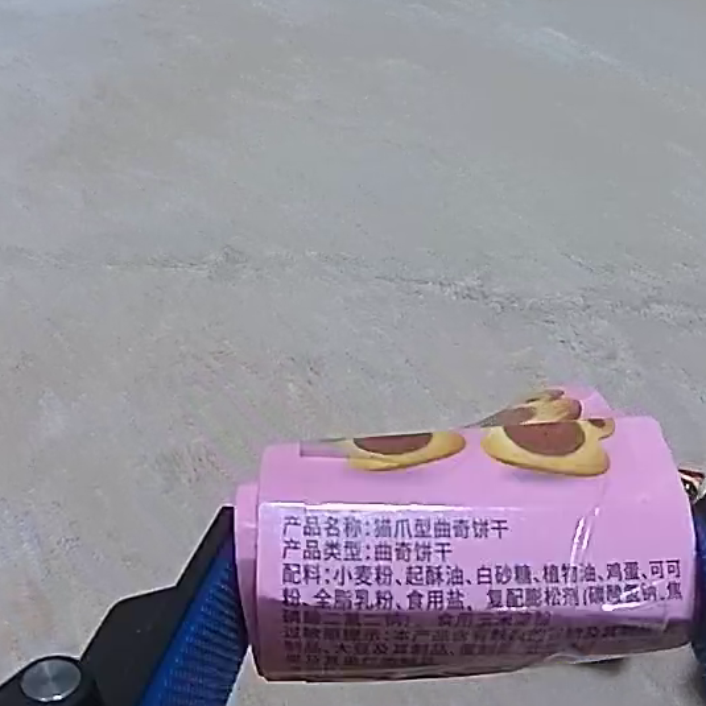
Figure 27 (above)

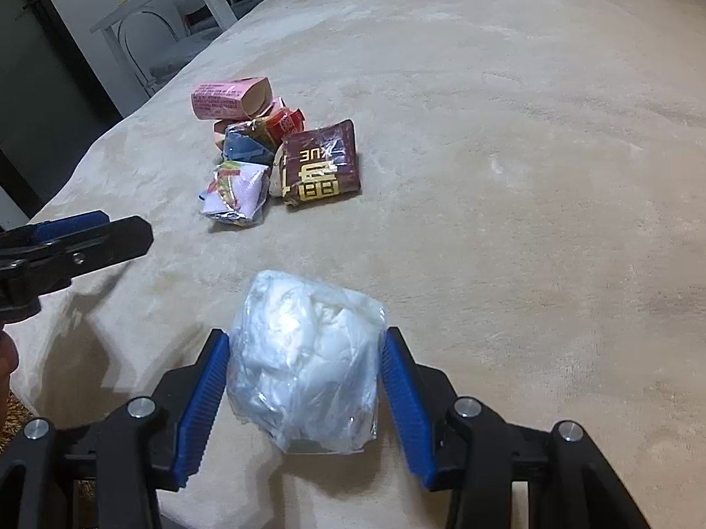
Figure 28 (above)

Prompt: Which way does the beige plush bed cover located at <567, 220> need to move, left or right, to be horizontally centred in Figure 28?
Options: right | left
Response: left

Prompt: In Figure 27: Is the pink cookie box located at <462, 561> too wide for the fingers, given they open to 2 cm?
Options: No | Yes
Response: Yes

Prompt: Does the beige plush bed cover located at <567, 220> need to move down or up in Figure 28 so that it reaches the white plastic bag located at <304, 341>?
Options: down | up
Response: down

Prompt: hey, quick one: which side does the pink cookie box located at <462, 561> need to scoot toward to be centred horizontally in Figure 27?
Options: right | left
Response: left

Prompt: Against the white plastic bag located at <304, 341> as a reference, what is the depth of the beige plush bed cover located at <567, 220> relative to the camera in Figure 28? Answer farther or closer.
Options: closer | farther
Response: farther

